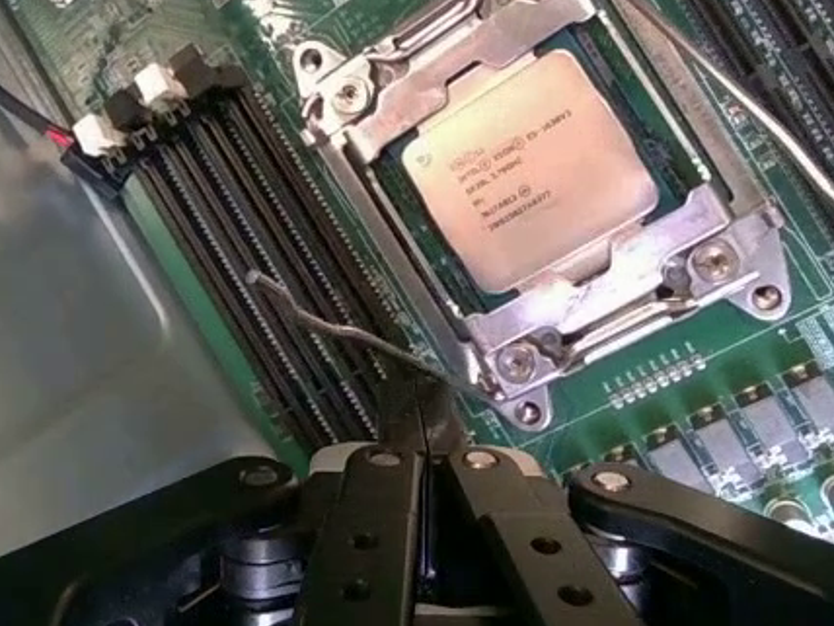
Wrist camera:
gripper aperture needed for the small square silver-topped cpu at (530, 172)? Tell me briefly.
That'd be about 0.043 m.

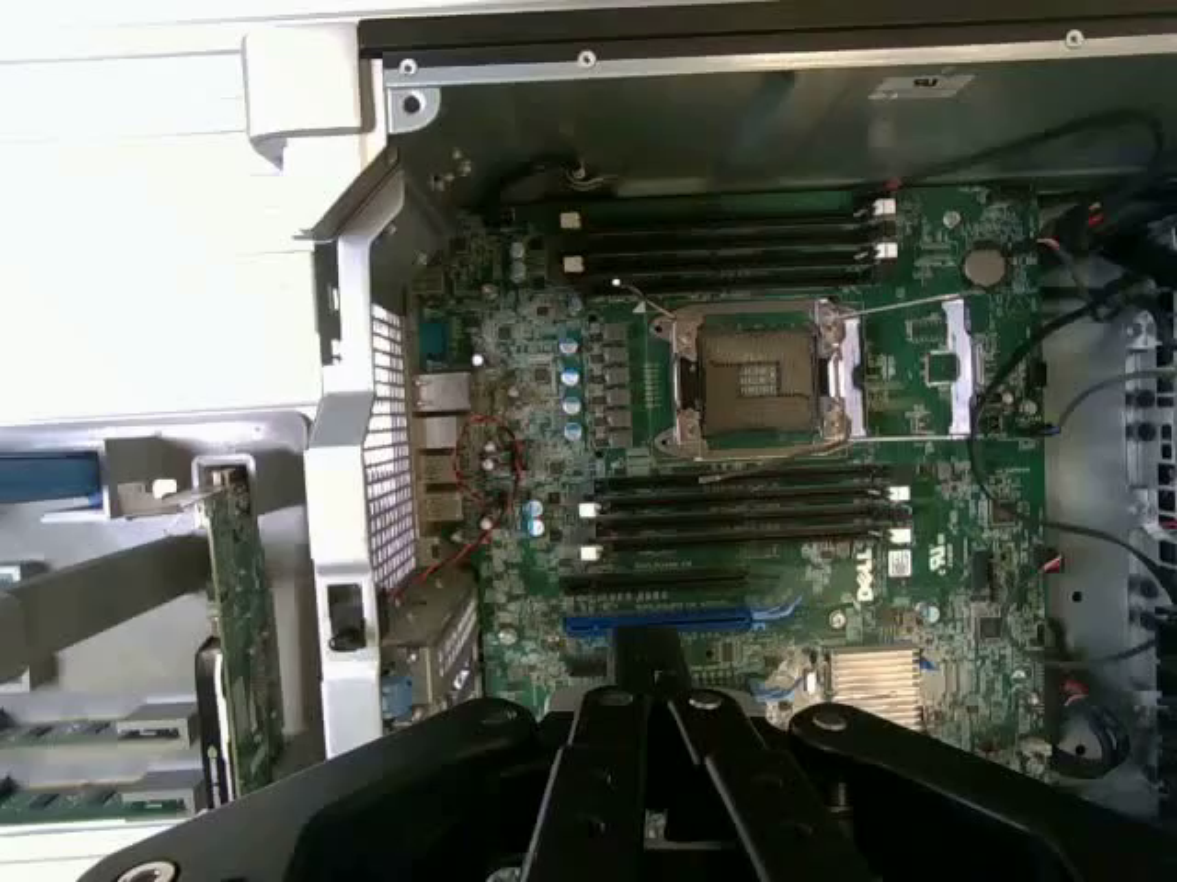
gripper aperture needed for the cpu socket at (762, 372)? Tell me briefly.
That'd be about 0.088 m.

